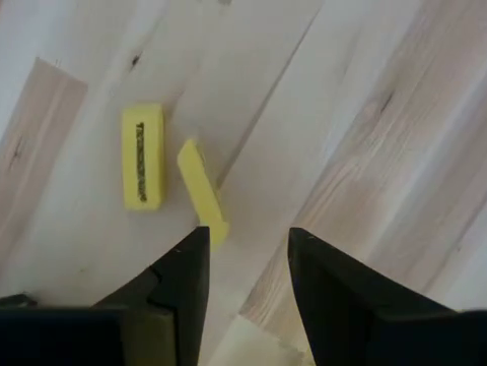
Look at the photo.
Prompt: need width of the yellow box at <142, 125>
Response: Approx. 0.023 meters

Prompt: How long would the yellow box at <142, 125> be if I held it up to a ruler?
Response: Approx. 0.057 meters

